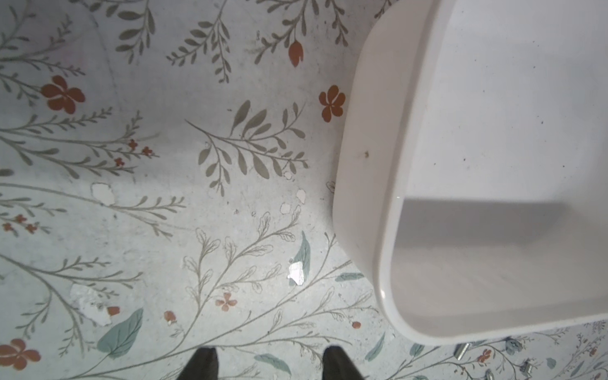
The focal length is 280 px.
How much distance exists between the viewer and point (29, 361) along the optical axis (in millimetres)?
129

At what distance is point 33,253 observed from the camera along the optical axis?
0.120 m

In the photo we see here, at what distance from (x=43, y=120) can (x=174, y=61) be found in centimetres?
6.0

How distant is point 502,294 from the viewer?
0.587ft

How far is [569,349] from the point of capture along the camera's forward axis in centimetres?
31.6

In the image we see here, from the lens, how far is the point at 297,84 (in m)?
0.147

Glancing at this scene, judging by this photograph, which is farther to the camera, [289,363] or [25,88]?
[289,363]

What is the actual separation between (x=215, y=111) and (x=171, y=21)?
3.8 centimetres

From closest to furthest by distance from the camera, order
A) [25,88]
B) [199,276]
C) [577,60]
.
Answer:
[25,88]
[199,276]
[577,60]

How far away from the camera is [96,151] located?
0.120 metres

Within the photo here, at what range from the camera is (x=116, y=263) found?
13.4 centimetres

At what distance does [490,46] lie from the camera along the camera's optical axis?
0.568ft

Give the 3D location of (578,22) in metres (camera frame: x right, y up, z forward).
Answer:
(0.163, 0.093, 0.190)

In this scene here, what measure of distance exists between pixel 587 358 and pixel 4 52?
54.0 centimetres

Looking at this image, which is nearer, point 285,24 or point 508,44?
point 285,24

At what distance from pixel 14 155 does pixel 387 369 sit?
27.1cm

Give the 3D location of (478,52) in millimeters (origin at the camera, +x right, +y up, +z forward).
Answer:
(97, 72, 171)

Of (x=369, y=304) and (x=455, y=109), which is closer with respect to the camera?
(x=455, y=109)

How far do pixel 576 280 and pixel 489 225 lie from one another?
0.065 metres

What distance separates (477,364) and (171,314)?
275 millimetres

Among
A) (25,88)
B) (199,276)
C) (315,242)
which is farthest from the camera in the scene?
(315,242)

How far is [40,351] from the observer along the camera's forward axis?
130 millimetres

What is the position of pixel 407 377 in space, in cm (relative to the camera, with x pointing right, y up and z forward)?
(8.6, -15.0, 23.9)
